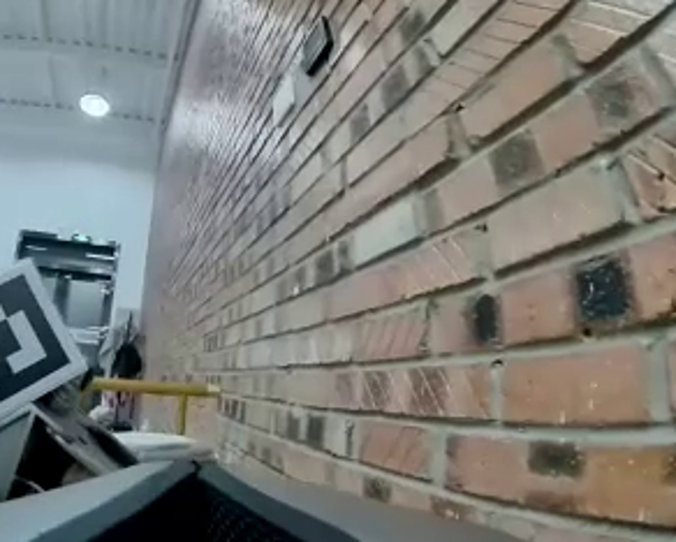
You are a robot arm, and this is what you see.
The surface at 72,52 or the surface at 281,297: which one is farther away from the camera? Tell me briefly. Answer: The surface at 72,52.
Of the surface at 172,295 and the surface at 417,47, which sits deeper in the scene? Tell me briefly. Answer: My answer is the surface at 172,295.
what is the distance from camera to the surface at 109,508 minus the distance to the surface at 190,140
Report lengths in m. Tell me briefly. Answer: Close to -1.98 metres.
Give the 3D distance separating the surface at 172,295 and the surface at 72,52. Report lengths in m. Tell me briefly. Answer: Somewhere around 4.88 metres.
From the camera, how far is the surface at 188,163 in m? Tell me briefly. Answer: Maybe 2.03 metres.
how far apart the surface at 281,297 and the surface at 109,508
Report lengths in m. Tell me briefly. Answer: The distance is about 0.59 metres.
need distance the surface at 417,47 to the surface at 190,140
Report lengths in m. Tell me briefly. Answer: Approximately 2.01 metres.
